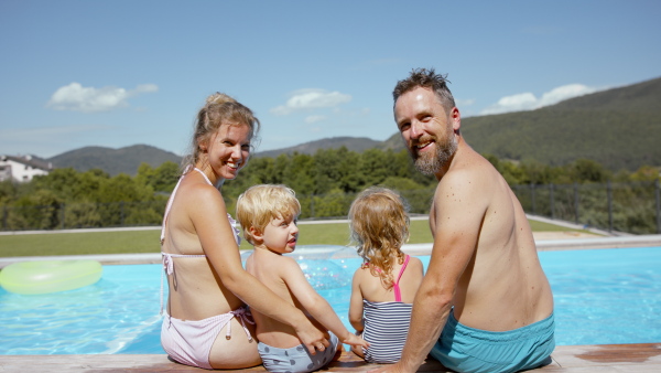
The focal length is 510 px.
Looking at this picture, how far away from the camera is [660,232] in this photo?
1164cm

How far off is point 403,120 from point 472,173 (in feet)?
1.42

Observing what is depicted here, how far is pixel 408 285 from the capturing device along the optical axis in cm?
258

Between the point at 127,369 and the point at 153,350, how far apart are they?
10.1ft

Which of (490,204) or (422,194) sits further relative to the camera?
(422,194)

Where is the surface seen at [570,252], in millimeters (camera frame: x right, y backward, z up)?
(4021, -8562, -1100)

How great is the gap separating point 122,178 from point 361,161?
69.9ft

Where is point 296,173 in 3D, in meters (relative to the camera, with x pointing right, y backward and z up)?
(-3.01, -45.75, 1.14)

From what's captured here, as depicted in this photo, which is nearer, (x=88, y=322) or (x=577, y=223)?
(x=88, y=322)

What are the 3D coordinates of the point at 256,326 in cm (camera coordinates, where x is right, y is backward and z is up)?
(-38, -263, -72)

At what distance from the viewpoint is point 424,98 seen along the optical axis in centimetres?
218

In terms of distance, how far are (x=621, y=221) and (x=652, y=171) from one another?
114 ft

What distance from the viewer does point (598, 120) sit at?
73.9 meters

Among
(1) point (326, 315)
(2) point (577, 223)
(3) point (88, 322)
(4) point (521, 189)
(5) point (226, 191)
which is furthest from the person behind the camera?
(5) point (226, 191)

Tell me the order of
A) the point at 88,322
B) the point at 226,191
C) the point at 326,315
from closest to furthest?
the point at 326,315
the point at 88,322
the point at 226,191

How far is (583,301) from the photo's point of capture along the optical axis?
666 centimetres

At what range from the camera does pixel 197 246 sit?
94.8 inches

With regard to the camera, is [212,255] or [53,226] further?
[53,226]

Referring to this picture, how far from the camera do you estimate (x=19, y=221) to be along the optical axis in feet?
75.5

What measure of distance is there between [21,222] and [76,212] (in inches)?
94.4

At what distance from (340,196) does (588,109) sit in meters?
70.2

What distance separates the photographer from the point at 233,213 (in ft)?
62.3

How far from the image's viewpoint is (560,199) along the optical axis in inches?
691
